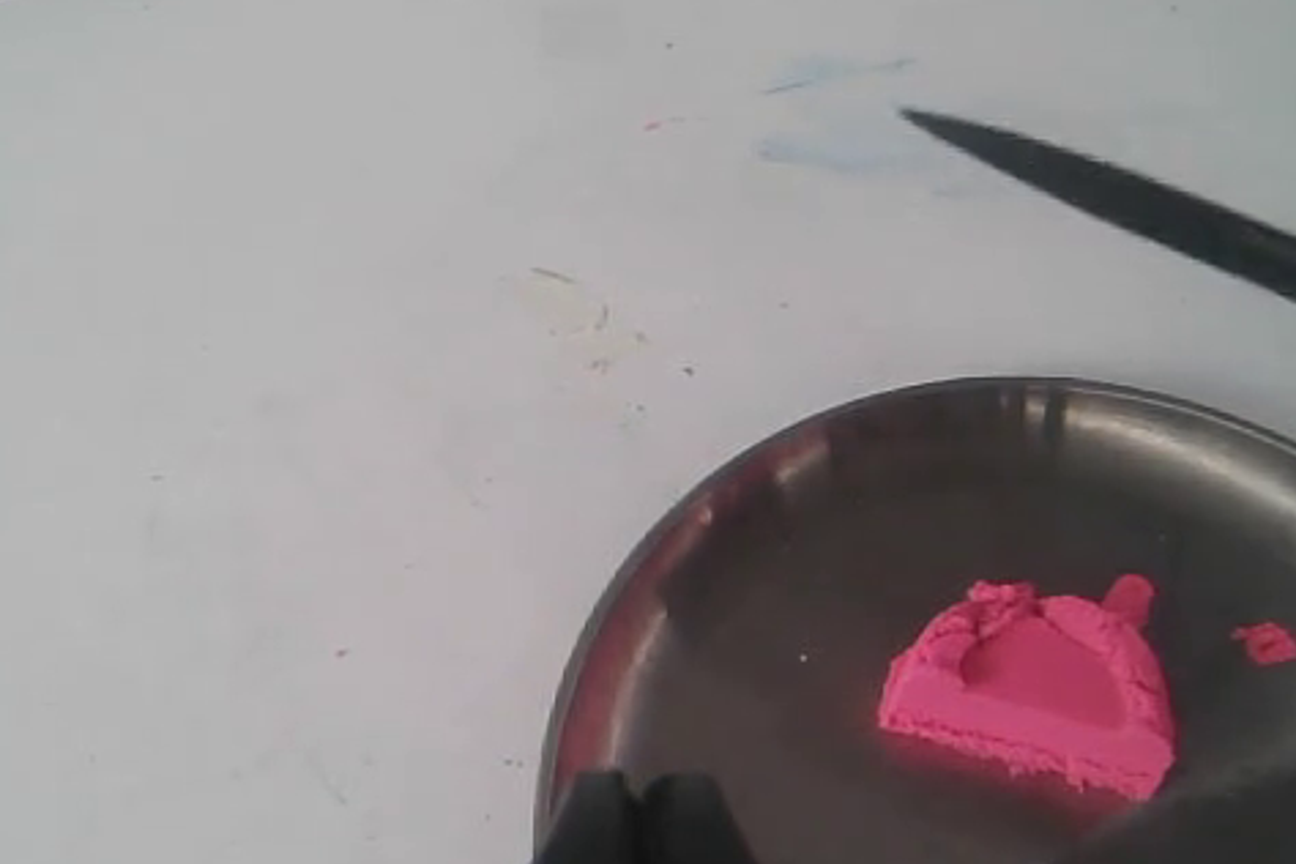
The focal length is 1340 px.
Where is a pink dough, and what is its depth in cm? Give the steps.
Pixel: (1045, 684)
Edge pixels: (920, 637), (1165, 695)
Size in the image = √((1165 − 920)² + (695 − 637)²) = 252 px
Real size ≈ 6.0 cm
Distance from the camera = focal length × real size / size in the image = 1340 × 6.0 / 252 = 31.9 cm
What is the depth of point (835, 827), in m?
0.331
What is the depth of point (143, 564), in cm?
38.3
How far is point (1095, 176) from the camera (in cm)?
46.3
